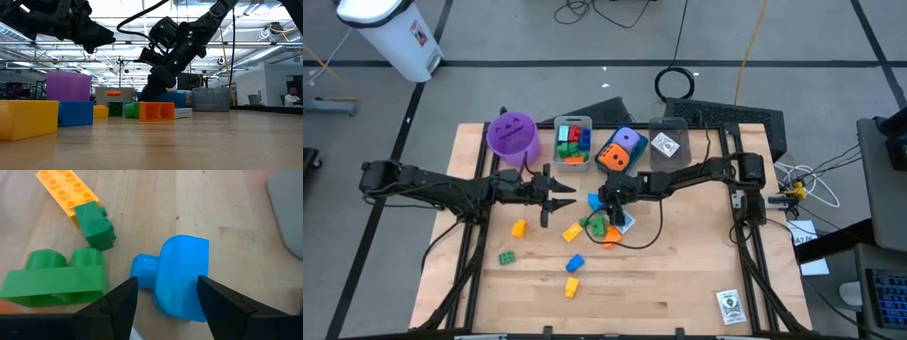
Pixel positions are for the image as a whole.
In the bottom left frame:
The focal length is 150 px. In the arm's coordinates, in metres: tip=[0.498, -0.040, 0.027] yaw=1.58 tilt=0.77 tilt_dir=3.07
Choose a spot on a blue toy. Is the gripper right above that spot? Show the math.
Blue toy: pixel (182, 281)
Where the gripper would land: (167, 281)
Gap right in the picture: about 0.007 m
Gap up in the picture: about -0.003 m
Picture right, in the arm's axes = (cos(yaw), sin(yaw)) = (cos(1.58), sin(1.58)) = (-0.009, 1.000)
Picture up, in the arm's axes = (-sin(yaw), cos(yaw)) = (-1.000, -0.009)
Move = gap right * picture right + gap up * picture up = 0.007 * (-0.009, 1.000) + (-0.003) * (-1.000, -0.009) = (0.003, 0.007) m
New position = tip + move = (0.498, -0.040) + (0.003, 0.007) = (0.501, -0.033) m
Distance to move = sqrt(0.003^2 + 0.007^2) = 0.008 m
Lined up (within 0.02 m)? 0.008 < 0.02, so yes
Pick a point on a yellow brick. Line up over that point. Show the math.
Yellow brick: pixel (66, 189)
Where the gripper would land: (167, 281)
Gap right in the picture: about -0.082 m
Gap up in the picture: about 0.073 m
Picture right, in the arm's axes = (cos(yaw), sin(yaw)) = (cos(1.58), sin(1.58)) = (-0.009, 1.000)
Picture up, in the arm's axes = (-sin(yaw), cos(yaw)) = (-1.000, -0.009)
Move = gap right * picture right + gap up * picture up = -0.082 * (-0.009, 1.000) + 0.073 * (-1.000, -0.009) = (-0.072, -0.083) m
New position = tip + move = (0.498, -0.040) + (-0.072, -0.083) = (0.426, -0.123) m
Distance to move = sqrt((-0.072)^2 + (-0.083)^2) = 0.110 m
Lined up before moving (within 0.02 m)? 0.110 >= 0.02, so no
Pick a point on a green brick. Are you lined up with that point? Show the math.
Green brick: pixel (52, 276)
Where the gripper would land: (167, 281)
Gap right in the picture: about -0.072 m
Gap up in the picture: about -0.002 m
Picture right, in the arm's axes = (cos(yaw), sin(yaw)) = (cos(1.58), sin(1.58)) = (-0.009, 1.000)
Picture up, in the arm's axes = (-sin(yaw), cos(yaw)) = (-1.000, -0.009)
Move = gap right * picture right + gap up * picture up = -0.072 * (-0.009, 1.000) + (-0.002) * (-1.000, -0.009) = (0.003, -0.072) m
New position = tip + move = (0.498, -0.040) + (0.003, -0.072) = (0.501, -0.112) m
Distance to move = sqrt(0.003^2 + (-0.072)^2) = 0.072 m
Lined up (within 0.02 m)? 0.072 >= 0.02, so no
